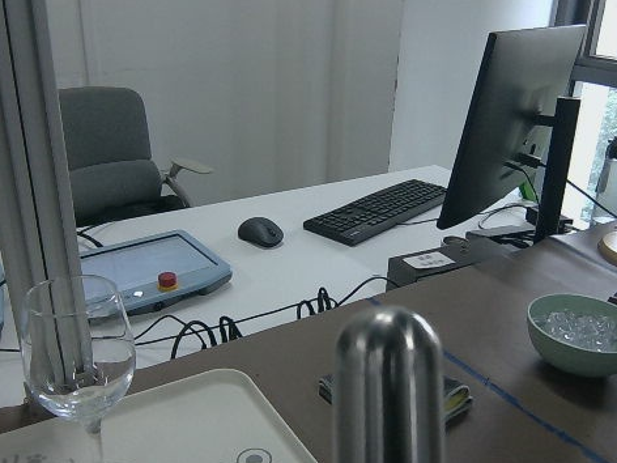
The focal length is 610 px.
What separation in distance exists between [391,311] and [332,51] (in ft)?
8.645

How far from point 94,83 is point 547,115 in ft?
6.236

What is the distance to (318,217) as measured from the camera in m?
1.371

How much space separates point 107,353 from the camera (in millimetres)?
448

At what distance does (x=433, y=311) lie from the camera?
819 mm

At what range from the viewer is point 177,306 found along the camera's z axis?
1.016 m

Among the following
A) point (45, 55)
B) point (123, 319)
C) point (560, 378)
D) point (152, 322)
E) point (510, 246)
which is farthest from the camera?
point (510, 246)

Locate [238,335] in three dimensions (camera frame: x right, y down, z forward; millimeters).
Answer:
(-91, 136, 798)

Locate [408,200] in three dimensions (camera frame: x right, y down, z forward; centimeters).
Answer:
(24.7, -7.6, 149.3)

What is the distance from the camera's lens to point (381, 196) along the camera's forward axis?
150.6 centimetres

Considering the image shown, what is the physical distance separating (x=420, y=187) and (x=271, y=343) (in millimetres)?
939

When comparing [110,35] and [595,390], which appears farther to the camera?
[110,35]

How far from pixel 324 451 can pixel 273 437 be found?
0.052 meters

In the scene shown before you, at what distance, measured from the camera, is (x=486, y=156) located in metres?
1.016

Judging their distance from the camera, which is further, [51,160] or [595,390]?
[595,390]

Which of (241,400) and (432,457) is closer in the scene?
(432,457)

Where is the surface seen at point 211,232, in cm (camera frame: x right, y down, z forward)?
(-20.8, 0.2, 132.0)

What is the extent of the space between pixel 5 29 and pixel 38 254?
19.1 cm

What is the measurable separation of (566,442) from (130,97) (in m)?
1.969

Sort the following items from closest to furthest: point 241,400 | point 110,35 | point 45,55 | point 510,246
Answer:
point 45,55
point 241,400
point 510,246
point 110,35

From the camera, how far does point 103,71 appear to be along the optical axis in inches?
97.43

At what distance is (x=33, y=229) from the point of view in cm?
55.2

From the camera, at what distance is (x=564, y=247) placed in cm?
102.9
